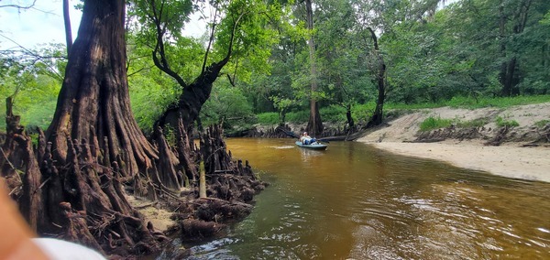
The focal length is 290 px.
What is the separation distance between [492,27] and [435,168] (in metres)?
19.1

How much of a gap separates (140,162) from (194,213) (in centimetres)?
202

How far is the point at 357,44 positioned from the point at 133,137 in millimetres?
18673

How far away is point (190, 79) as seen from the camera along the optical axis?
43.9 feet

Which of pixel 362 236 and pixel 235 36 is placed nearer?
pixel 362 236

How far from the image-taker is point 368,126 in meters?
23.5

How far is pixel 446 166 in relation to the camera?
10820 millimetres

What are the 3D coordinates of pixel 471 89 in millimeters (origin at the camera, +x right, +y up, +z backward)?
(14754, 3061, -21578)

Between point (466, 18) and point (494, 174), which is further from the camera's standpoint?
point (466, 18)

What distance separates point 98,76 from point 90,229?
384 centimetres

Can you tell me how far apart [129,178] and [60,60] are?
936 centimetres

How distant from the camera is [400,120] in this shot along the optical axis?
71.5ft

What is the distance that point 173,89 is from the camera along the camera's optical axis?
44.4 ft

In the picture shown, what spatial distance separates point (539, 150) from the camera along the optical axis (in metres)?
11.3

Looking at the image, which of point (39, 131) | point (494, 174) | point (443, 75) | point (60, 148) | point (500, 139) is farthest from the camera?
point (443, 75)

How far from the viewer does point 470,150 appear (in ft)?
43.4

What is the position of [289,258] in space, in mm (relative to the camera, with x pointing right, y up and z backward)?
(221, -2005, -4477)

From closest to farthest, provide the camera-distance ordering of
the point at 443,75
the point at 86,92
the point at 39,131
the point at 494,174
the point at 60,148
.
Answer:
the point at 39,131, the point at 60,148, the point at 86,92, the point at 494,174, the point at 443,75

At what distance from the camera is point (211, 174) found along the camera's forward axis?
8.02m

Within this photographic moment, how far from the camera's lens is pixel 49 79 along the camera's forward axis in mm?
22766

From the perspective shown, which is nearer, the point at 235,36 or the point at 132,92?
the point at 235,36

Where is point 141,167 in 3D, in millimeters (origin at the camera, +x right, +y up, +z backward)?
(-3107, -865, -6699)

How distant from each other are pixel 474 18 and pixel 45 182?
28337 mm
